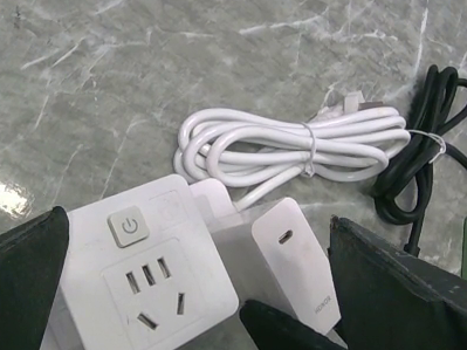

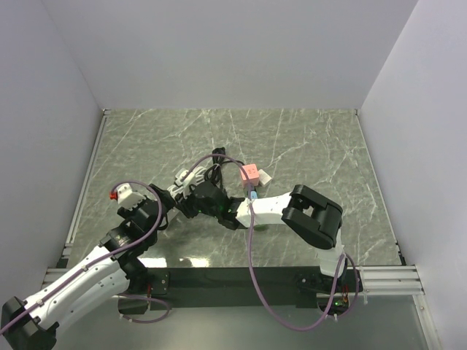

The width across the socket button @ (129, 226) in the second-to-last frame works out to 0.5 inches.
